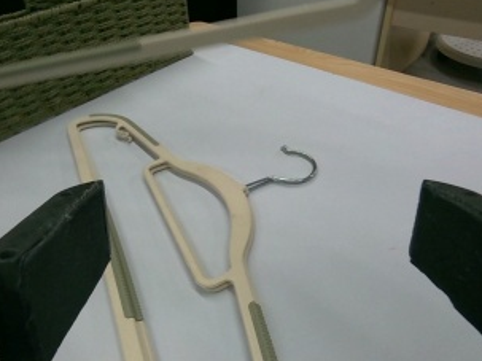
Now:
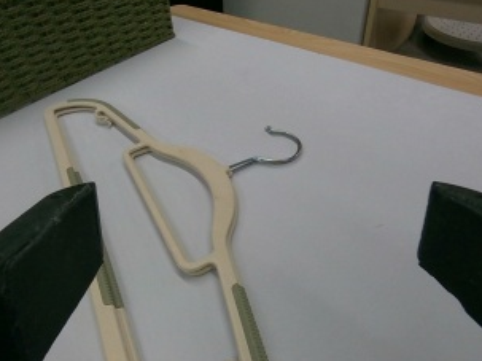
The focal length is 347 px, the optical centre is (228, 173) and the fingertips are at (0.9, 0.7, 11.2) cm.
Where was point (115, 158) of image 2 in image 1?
[135, 173]
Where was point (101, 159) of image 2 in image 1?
[121, 174]
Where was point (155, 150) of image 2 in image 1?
[173, 166]
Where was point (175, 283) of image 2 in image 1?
[194, 299]
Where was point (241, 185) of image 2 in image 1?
[257, 204]
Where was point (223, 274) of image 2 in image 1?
[240, 291]
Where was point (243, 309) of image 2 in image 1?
[259, 326]
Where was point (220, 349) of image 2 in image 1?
out of view
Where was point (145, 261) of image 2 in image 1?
[164, 276]
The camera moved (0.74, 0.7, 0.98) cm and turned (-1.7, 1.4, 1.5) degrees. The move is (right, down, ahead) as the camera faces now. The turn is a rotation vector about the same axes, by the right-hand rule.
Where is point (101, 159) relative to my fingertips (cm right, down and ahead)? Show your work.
Same point in image 1: (121, 174)
Lens distortion: small
Corrected for the turn = (121, 174) rotated by (1.7, -1.4, -1.5) degrees = (112, 167)
Parallax in x = 112 - 101 = 11 px
Pixels from centre = 112 - 228 = -116 px
Depth = (focal length · move right - pixels from centre · move ahead) / parallax = (347 · 0.74 - (-116) · 0.98) / 11 = (256.78 - (-113.68)) / 11 = 370.46 / 11 = 33.7 cm
Right of the camera = (x - centre x) · depth / focal length = (101 - 228) · 33.7 / 347 = -12.3 cm
Down from the camera = (y - centre y) · depth / focal length = (159 - 173) · 33.7 / 347 = -1.4 cm
Offset = (right, down, depth) - fingertips = (-12.3, -1.4, 33.7) - (0.9, 0.7, 11.2) = (-13.2, -2.1, 22.5) cm
Would the fingertips close on that exact spot? no
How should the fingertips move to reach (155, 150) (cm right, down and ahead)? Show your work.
Same point in image 1: (173, 166)
Lens distortion: small
Corrected for the turn = (173, 166) rotated by (1.7, -1.4, -1.5) degrees = (164, 157)
Parallax in x = 164 - 155 = 9 px, too small to triangulate
Estimated depth ≈ 33.4 cm
Right of the camera = (x - centre x) · depth / focal length = (155 - 228) · 33.4 / 347 = -7.0 cm
Down from the camera = (y - centre y) · depth / focal length = (150 - 173) · 33.4 / 347 = -2.2 cm
Offset = (right, down, depth) - fingertips = (-7.0, -2.2, 33.4) - (0.9, 0.7, 11.2) = (-7.9, -2.9, 22.2) cm
Would the fingertips close on that exact spot? no
